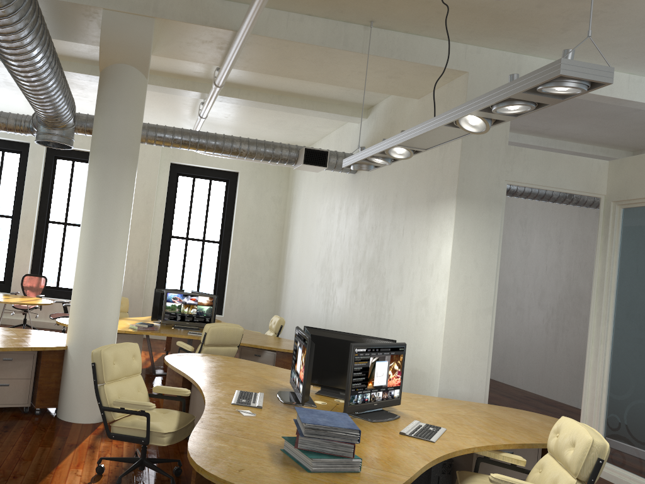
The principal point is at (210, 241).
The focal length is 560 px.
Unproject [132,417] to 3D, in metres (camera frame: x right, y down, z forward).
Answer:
(-0.60, 1.35, 4.29)

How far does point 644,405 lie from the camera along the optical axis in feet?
18.3

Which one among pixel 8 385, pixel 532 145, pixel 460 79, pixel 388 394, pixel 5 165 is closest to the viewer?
pixel 388 394

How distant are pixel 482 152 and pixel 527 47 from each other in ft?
3.93

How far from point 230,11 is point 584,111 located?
5374mm

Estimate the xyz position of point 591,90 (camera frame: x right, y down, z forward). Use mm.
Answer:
(2017, -804, 2964)

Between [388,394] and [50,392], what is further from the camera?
[50,392]

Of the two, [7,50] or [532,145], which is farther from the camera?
[532,145]

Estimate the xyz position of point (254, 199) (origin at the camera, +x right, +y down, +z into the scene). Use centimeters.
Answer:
(100, -97, 1276)

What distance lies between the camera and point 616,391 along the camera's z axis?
590 cm

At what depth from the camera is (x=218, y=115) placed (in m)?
10.0

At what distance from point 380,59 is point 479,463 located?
4.08 m

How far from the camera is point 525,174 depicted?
20.0 feet

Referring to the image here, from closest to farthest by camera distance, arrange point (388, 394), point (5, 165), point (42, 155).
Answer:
point (388, 394)
point (42, 155)
point (5, 165)

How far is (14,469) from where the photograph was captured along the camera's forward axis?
4.31m

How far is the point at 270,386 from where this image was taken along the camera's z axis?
4937mm

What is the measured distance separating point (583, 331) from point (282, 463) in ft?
30.7

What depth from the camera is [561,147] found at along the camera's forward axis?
916 centimetres

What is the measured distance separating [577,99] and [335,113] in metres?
3.17

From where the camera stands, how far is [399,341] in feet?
22.4

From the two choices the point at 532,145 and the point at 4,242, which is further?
the point at 4,242

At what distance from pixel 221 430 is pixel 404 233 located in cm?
453

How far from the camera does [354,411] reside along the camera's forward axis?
406 cm
